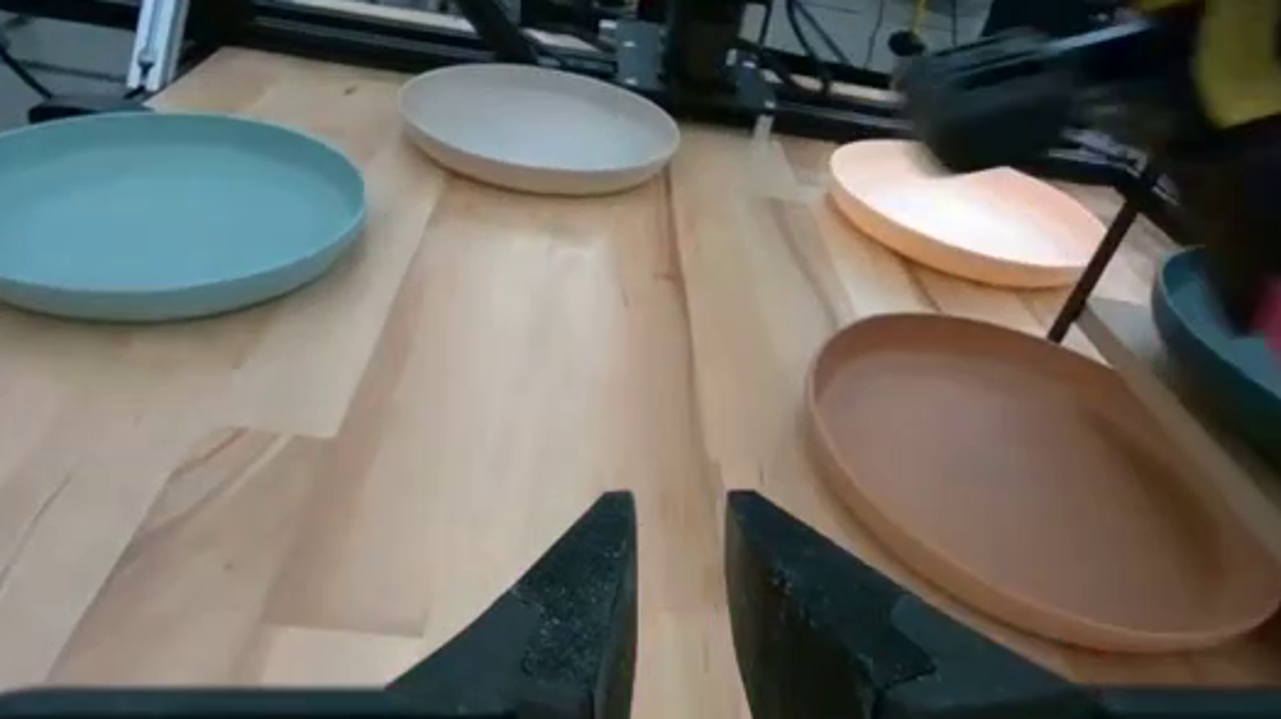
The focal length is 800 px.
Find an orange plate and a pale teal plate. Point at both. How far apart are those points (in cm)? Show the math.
Orange plate: at (991, 453), depth ≈ 34.1 cm
Pale teal plate: at (116, 216), depth ≈ 37.3 cm
Offset in the image plane ≈ 41.4 cm
Depth offset = 37.3 - 34.1 = 3.2 cm
Straight-line distance = √(offset in the image plane² + depth offset²) = √(41.4² + 3.2²) = 41.5 cm
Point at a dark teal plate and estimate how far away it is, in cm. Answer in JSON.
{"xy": [1262, 402], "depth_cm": 27.1}
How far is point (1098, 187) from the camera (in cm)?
64.3
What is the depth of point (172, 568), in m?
0.23
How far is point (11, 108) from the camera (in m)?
2.09
